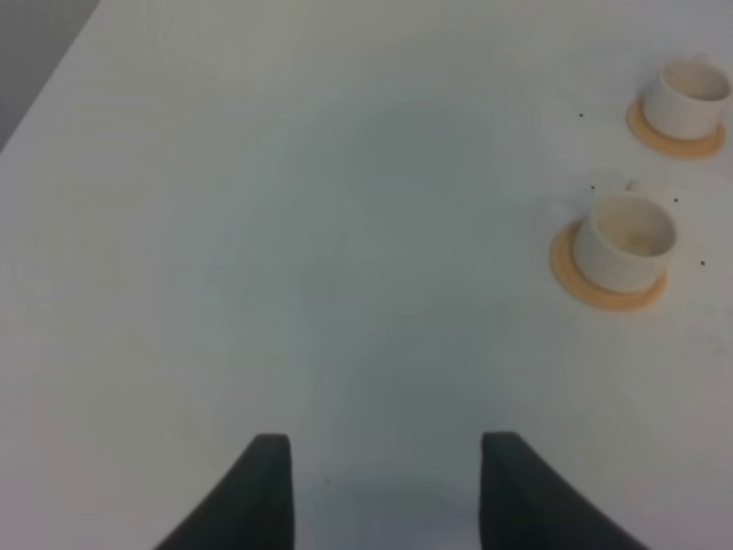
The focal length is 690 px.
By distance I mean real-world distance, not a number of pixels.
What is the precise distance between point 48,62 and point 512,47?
39.9 cm

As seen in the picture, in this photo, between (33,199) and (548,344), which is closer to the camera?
(548,344)

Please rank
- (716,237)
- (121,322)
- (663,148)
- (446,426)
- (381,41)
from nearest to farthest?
(446,426), (121,322), (716,237), (663,148), (381,41)

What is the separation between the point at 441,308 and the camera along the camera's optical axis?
0.424 metres

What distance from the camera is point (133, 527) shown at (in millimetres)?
353

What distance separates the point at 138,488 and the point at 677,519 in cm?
27.6

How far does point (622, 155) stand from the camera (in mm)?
501

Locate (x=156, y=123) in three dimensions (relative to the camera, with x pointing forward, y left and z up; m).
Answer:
(0.514, 0.153, 0.108)

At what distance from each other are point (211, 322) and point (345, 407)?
0.098 meters

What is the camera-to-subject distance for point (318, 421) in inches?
15.11

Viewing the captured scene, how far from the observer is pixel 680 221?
18.47 inches

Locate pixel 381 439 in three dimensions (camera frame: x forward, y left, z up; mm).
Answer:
(378, -9, -91)

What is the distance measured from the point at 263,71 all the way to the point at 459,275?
0.236m

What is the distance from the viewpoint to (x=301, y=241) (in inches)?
17.86

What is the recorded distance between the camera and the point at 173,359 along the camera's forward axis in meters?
0.406

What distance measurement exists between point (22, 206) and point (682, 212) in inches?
17.41

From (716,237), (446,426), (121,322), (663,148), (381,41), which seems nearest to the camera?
(446,426)

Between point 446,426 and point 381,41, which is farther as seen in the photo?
point 381,41

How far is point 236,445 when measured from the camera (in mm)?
376

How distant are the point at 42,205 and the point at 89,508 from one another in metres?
0.213

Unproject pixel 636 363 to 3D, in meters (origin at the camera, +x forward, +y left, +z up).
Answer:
(0.405, -0.156, -0.053)

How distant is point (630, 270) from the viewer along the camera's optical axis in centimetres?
40.9

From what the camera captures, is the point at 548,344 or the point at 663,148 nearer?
the point at 548,344
